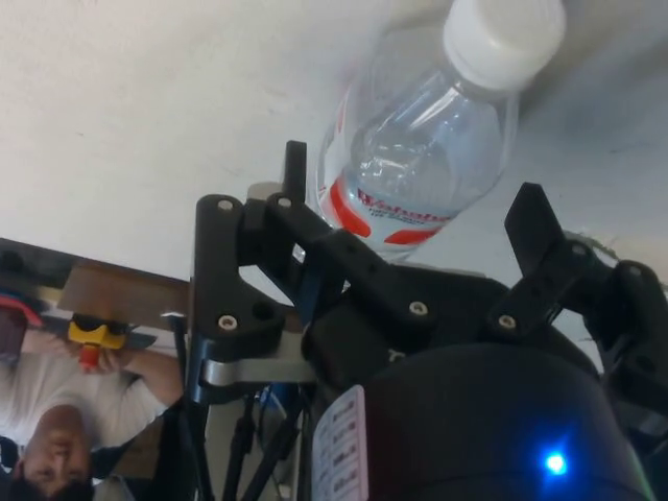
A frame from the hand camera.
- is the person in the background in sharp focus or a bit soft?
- a bit soft
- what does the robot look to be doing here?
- It looks like the gripper is lining up to grasp a clear plastic bottle.
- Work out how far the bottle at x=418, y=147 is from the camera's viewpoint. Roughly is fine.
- about 222 mm
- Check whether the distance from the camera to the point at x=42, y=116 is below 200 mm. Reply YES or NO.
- NO
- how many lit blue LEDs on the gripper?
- one
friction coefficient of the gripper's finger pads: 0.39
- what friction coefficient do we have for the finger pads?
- The finger pads' friction coefficient is 0.39.
